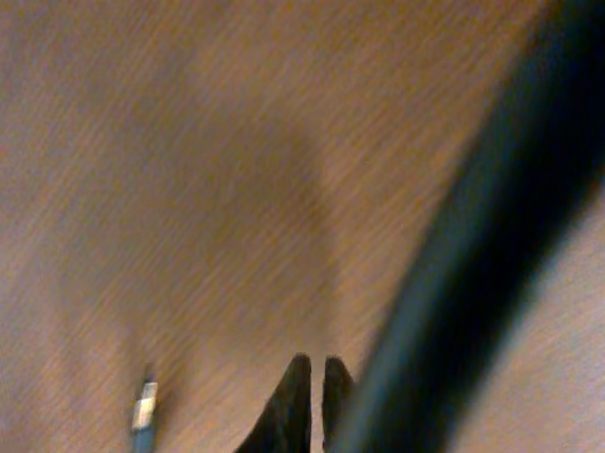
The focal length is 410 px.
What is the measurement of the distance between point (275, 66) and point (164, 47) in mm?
39

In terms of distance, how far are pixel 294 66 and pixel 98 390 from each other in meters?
0.140

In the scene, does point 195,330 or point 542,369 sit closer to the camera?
point 542,369

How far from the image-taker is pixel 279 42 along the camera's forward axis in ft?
0.390

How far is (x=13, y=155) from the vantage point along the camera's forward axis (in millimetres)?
158

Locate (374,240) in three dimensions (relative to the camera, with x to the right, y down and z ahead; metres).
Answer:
(0.021, 0.004, 0.118)

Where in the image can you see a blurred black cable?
[512,189]

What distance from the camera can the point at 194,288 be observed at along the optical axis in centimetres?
14.0

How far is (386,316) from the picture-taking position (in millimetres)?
120

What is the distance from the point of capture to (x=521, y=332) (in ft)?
0.353

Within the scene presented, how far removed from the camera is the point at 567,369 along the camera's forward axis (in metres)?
0.105

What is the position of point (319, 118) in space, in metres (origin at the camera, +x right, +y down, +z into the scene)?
(0.005, -0.031, 0.118)

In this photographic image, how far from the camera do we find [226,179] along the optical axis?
0.428ft

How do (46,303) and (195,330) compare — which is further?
(46,303)

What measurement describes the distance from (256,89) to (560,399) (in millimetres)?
122

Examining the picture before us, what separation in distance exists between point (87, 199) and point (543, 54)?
5.90 inches

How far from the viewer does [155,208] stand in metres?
0.141

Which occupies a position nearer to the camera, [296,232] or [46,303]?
[296,232]
